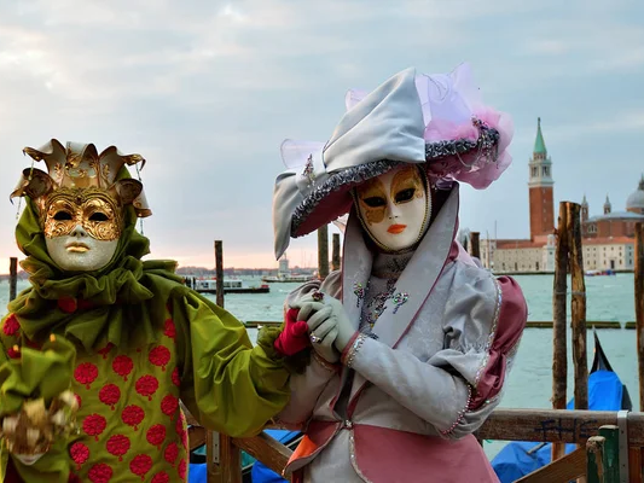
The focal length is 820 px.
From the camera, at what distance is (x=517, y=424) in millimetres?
2971

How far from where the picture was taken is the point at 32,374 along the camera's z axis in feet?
6.84

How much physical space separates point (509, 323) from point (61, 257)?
123 cm

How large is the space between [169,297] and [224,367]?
29cm

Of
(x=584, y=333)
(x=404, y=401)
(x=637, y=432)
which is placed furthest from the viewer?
(x=584, y=333)

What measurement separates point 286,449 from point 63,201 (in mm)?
1263

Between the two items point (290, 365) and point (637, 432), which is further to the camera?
point (637, 432)

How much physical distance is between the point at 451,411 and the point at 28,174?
4.44 feet

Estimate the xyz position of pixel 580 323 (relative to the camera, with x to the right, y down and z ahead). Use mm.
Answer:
(2502, 789, 7931)

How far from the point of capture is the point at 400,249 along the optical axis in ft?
7.53

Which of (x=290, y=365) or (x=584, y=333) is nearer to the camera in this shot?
(x=290, y=365)

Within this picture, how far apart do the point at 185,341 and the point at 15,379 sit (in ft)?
1.67

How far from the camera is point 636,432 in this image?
2.86 metres

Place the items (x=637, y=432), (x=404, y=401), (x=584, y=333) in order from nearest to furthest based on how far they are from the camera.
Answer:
(x=404, y=401), (x=637, y=432), (x=584, y=333)

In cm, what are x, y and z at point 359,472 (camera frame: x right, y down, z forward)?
(10, 60, 212)

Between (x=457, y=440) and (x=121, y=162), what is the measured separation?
1.25 meters

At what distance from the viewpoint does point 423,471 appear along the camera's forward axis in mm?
2117

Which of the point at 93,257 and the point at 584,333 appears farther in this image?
the point at 584,333

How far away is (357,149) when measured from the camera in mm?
2184

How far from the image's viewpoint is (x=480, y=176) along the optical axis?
7.90ft

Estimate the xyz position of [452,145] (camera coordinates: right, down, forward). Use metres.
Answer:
(0.35, -0.26, 2.22)

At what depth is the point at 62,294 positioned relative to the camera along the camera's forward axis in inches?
88.2

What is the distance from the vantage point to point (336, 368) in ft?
7.15
